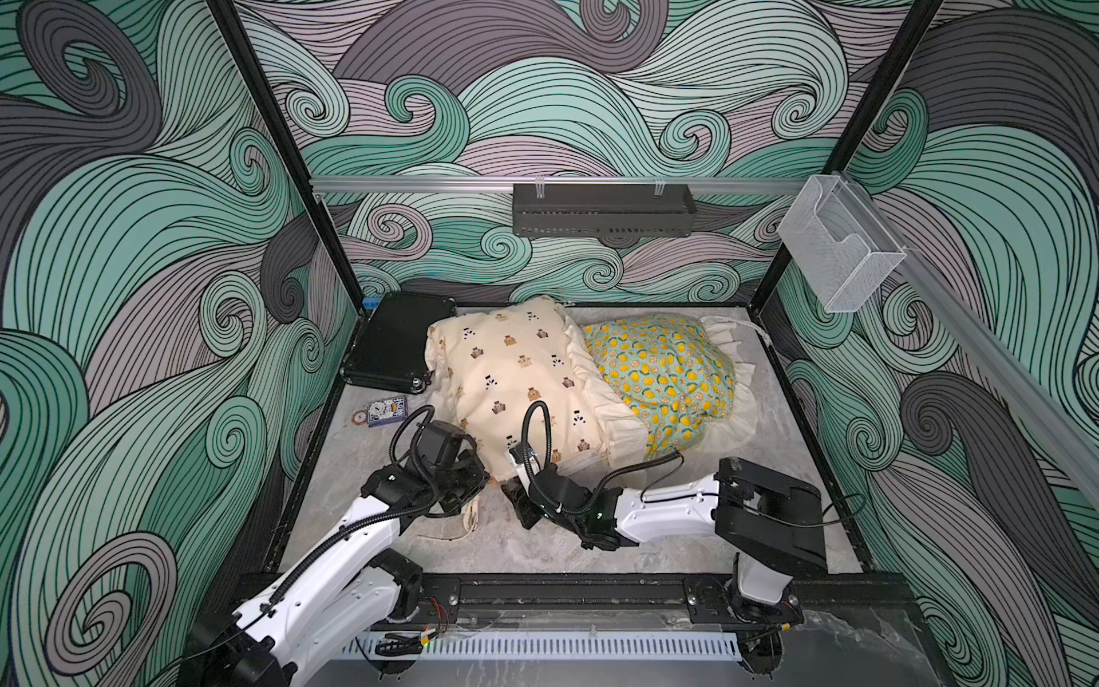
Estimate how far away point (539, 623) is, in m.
0.735
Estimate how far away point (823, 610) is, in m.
0.733
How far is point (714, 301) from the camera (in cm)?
127.6
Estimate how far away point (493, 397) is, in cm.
91.0
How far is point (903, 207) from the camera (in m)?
0.778
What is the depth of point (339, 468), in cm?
91.9
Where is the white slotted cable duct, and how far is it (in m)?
(648, 647), 0.709 m
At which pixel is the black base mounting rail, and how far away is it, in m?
(489, 599), 0.762 m
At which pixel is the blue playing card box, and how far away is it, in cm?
(388, 410), 98.9 cm
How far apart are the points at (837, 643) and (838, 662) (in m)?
0.027
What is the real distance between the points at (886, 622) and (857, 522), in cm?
20.8
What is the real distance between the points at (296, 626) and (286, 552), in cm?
47.7
